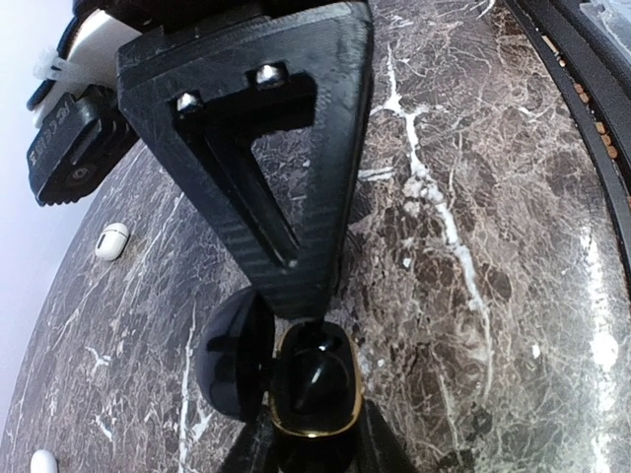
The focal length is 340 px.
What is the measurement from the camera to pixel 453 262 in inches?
5.49

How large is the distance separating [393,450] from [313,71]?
86 mm

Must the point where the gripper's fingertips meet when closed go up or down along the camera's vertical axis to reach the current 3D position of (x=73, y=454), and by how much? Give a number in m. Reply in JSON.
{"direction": "down", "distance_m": 0.143}

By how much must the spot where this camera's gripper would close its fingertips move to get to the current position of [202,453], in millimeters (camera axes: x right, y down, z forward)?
(-59, 63, 60)

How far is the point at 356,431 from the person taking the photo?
0.227 feet

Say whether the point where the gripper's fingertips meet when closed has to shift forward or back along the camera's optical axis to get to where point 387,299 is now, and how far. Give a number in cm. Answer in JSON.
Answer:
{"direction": "forward", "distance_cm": 5.6}

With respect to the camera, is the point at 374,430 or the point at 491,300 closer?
the point at 374,430

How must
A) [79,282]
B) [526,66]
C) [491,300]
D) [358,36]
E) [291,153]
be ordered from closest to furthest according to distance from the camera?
1. [358,36]
2. [491,300]
3. [526,66]
4. [291,153]
5. [79,282]

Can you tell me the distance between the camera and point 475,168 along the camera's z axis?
0.157 metres

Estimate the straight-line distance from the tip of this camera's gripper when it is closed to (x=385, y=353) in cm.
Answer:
5.3

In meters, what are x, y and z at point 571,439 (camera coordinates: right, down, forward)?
(0.090, 0.069, 0.076)

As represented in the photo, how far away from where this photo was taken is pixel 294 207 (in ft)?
0.716

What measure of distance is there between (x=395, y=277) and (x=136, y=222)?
323 millimetres

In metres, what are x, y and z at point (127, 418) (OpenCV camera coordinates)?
(-0.131, 0.131, 0.198)

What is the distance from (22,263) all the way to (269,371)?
0.625 meters

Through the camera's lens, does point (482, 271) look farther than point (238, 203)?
Yes

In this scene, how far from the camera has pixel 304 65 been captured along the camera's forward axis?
0.217ft

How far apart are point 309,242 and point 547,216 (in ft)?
0.369

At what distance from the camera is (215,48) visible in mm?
66

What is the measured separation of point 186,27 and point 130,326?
25.5cm

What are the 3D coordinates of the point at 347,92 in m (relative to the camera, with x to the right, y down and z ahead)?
(0.009, -0.031, 0.068)

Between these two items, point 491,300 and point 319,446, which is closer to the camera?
point 319,446

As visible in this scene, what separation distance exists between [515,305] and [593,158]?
87 millimetres

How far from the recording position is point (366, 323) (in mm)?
147

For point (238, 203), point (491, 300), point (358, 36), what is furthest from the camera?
point (491, 300)

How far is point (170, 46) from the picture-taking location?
6.8 centimetres

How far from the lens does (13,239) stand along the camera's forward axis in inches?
17.52
